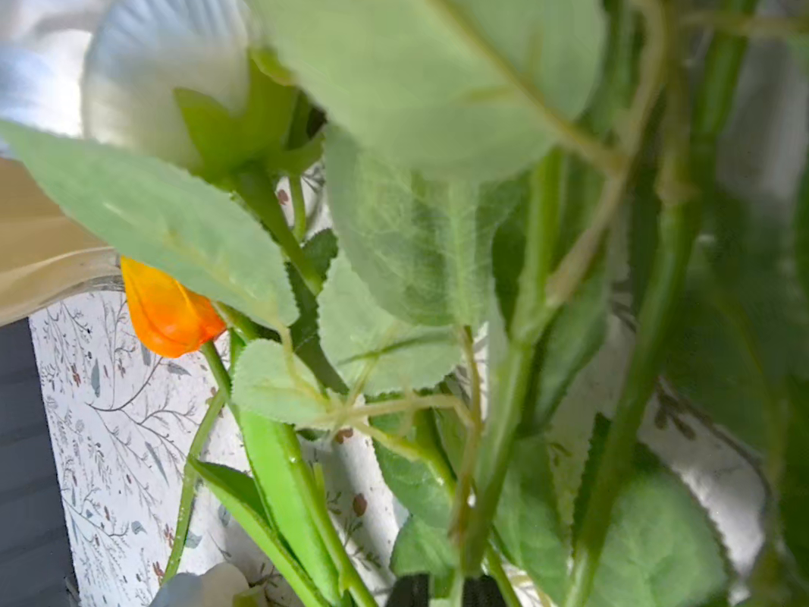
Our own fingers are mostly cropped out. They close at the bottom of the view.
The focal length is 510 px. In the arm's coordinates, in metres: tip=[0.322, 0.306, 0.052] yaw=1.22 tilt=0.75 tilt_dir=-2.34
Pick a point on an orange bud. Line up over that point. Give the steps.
Orange bud: pixel (176, 322)
Going straight down, the gripper lands at: (546, 519)
Gap right in the image ~ -0.126 m
Gap up in the image ~ 0.032 m
Image right, in the arm's axes = (cos(yaw), sin(yaw)) = (cos(1.22), sin(1.22)) = (0.344, 0.939)
Image up, in the arm's axes = (-sin(yaw), cos(yaw)) = (-0.939, 0.344)
Move = gap right * image right + gap up * image up = -0.126 * (0.344, 0.939) + 0.032 * (-0.939, 0.344) = (-0.073, -0.107) m
New position = tip + move = (0.322, 0.306) + (-0.073, -0.107) = (0.249, 0.199) m
Length of the move = sqrt((-0.073)**2 + (-0.107)**2) = 0.130 m
Lined up to begin with (within 0.02 m)? 0.130 >= 0.02, so no
